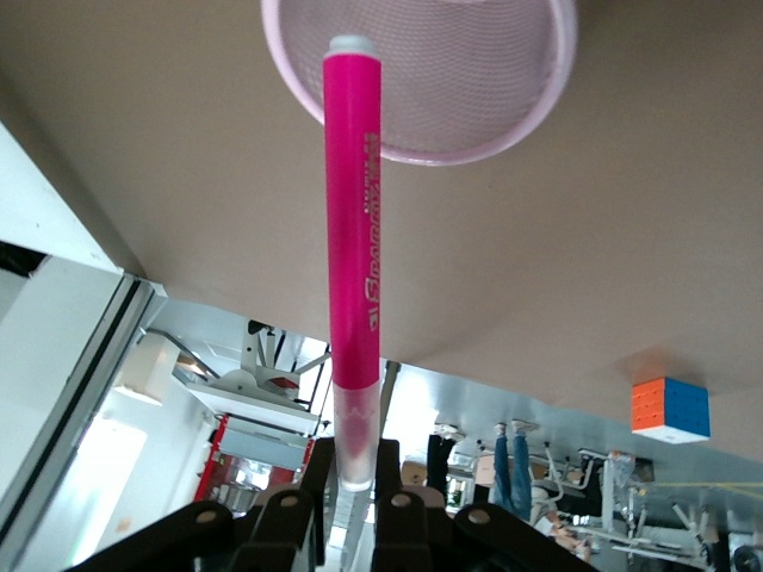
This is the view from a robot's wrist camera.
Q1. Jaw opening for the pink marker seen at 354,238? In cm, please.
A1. 1.4 cm

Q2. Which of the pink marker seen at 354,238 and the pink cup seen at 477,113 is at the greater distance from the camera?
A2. the pink cup

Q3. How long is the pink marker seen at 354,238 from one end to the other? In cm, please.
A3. 12.9 cm

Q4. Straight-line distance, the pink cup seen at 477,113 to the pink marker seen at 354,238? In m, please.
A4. 0.093 m

